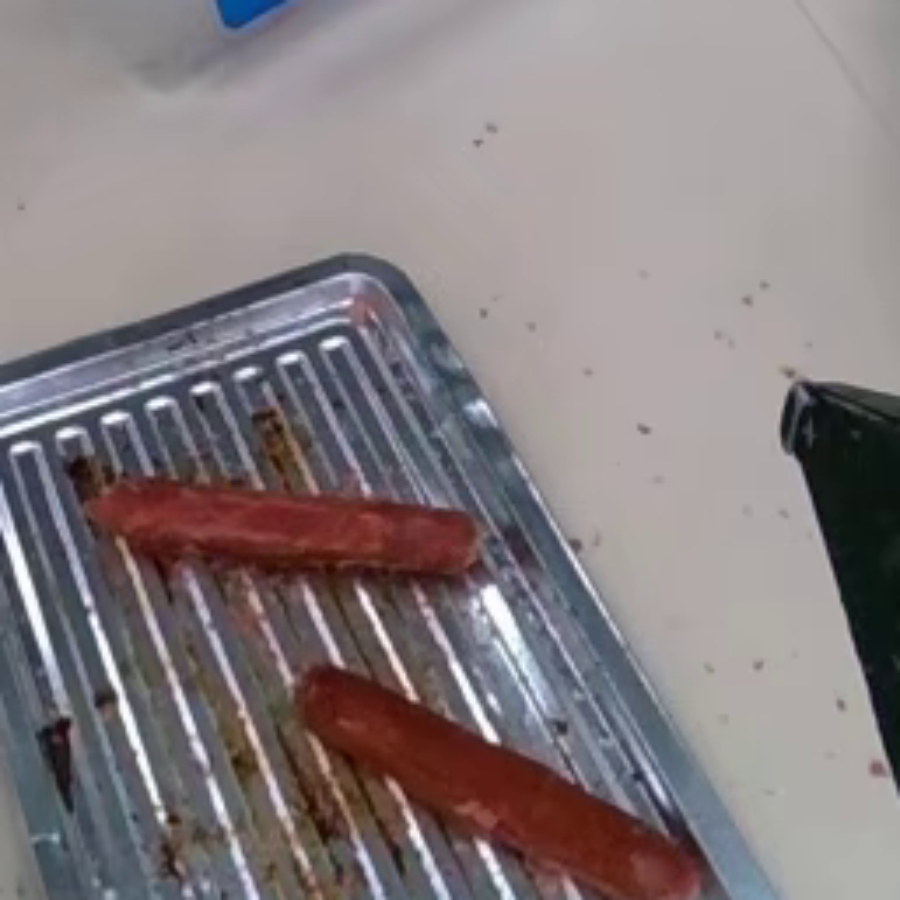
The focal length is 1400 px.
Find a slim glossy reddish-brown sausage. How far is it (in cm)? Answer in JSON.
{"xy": [495, 793], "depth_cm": 28.1}
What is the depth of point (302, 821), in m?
0.29
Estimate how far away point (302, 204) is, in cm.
40.7
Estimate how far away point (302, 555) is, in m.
0.32
